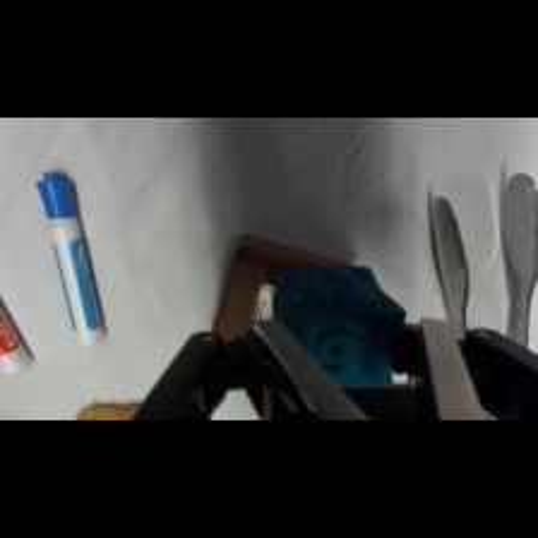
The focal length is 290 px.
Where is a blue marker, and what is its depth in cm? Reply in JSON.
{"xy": [68, 265], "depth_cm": 19.7}
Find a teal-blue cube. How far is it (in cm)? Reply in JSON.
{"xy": [342, 318], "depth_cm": 11.6}
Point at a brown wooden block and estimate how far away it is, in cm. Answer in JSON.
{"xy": [246, 279], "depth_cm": 17.8}
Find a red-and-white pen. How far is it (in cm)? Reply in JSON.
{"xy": [10, 339], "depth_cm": 21.9}
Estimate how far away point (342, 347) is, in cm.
11.9
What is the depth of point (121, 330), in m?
0.23
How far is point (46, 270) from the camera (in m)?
0.21
